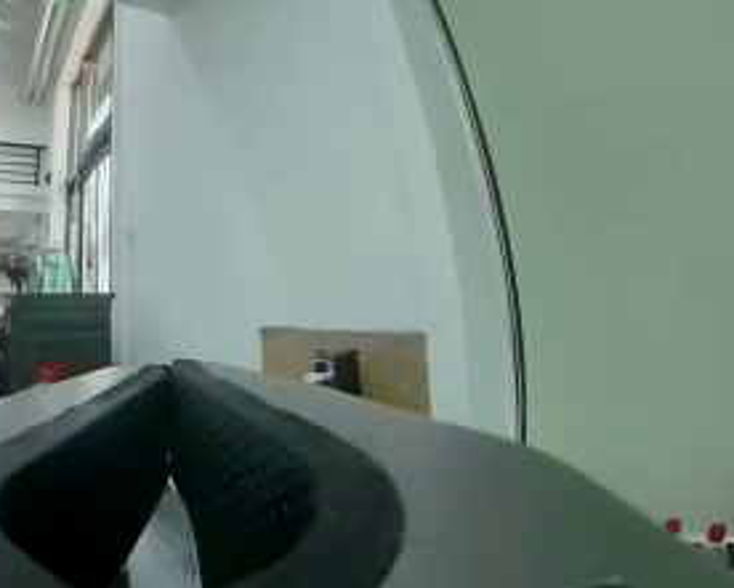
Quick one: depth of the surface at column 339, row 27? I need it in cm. Around 95 centimetres.
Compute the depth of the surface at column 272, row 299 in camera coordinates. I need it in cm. Approximately 127 centimetres.
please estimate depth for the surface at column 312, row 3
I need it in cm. 99 centimetres from the camera.
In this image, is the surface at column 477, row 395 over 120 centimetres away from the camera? No
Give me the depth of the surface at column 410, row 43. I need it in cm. Maybe 86 centimetres.
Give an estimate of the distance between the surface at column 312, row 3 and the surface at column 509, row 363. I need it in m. Somewhere around 1.06 metres.
